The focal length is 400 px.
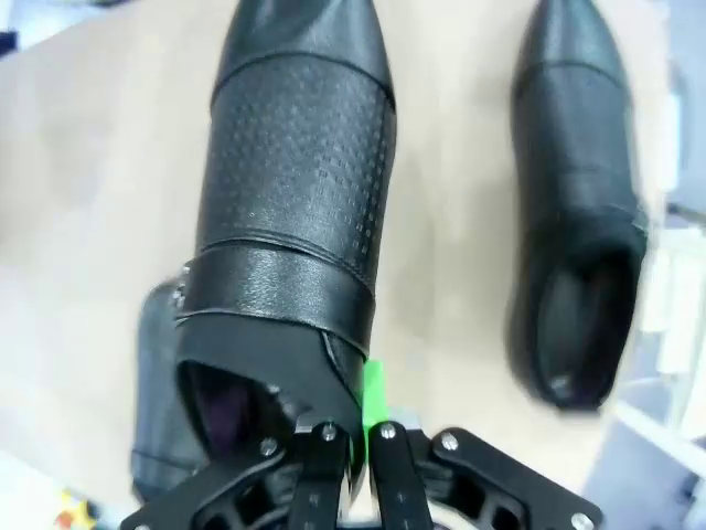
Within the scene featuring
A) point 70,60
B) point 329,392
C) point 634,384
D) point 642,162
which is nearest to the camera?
point 329,392

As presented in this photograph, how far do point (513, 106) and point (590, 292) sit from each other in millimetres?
129

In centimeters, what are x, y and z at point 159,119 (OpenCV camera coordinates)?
(-14.8, -11.6, 26.5)

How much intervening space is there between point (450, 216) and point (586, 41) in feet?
0.478

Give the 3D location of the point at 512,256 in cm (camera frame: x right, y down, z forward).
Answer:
(10.9, -1.1, 25.9)

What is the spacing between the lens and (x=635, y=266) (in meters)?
0.157

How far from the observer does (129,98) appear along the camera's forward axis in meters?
0.262

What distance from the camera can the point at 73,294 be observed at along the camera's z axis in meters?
0.325

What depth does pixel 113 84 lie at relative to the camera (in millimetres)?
260

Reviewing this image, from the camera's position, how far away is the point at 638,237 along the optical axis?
0.151 metres

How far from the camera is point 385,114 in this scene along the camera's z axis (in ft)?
0.444

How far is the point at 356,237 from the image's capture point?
12.3 centimetres

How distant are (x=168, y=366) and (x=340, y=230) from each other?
0.749 feet

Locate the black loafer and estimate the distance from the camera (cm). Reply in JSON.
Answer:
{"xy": [293, 188], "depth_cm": 11.6}

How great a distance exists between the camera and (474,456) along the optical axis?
0.299 feet

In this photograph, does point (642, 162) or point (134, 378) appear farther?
point (134, 378)

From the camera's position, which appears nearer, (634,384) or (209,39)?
(209,39)

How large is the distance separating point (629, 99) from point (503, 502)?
23.1 centimetres
